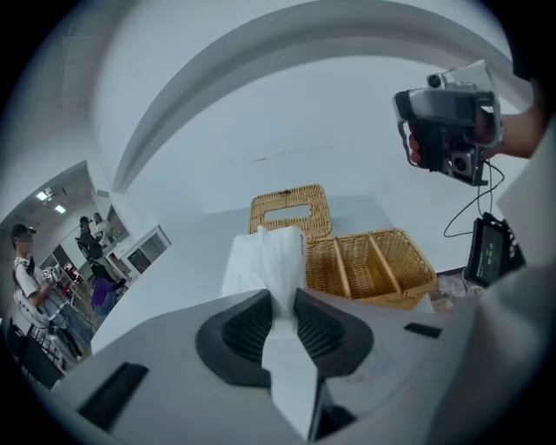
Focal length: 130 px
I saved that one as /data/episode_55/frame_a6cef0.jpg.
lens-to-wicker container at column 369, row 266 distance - 8.4 inches.
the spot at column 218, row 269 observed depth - 14.6 inches.
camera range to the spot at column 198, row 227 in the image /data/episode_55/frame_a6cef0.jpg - 28.4 inches.
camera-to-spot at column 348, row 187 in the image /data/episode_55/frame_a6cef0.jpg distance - 21.5 inches.
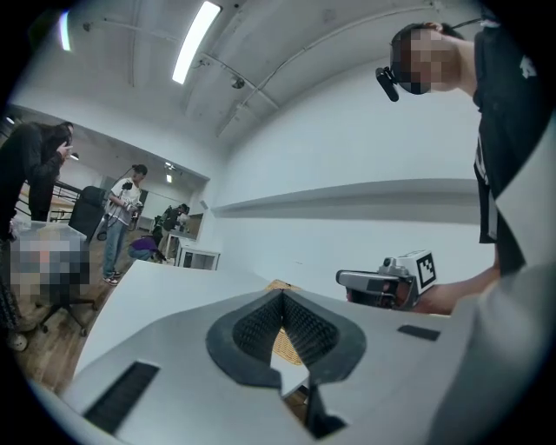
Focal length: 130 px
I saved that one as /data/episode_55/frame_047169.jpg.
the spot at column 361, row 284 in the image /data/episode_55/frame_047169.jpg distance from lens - 7.1 inches.
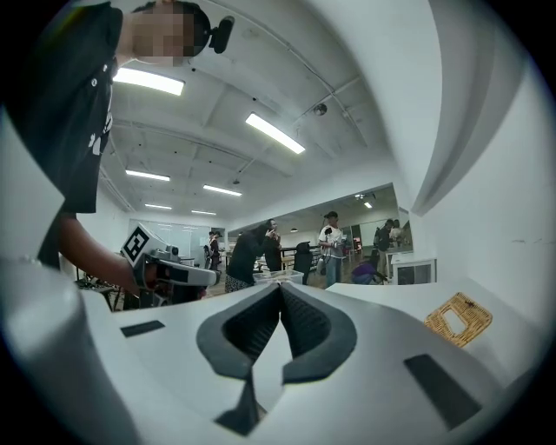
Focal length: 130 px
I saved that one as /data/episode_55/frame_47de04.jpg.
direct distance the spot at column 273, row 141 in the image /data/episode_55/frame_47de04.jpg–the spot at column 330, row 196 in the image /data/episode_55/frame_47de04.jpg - 75.0 inches.
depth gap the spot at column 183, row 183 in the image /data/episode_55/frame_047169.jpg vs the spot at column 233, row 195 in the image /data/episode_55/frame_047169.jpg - 140.9 inches.
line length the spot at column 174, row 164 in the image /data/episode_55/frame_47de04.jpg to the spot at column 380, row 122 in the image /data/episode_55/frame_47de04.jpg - 208.6 inches.
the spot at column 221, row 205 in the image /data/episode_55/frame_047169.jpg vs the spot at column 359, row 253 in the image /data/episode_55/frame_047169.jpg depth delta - 52.4 inches.
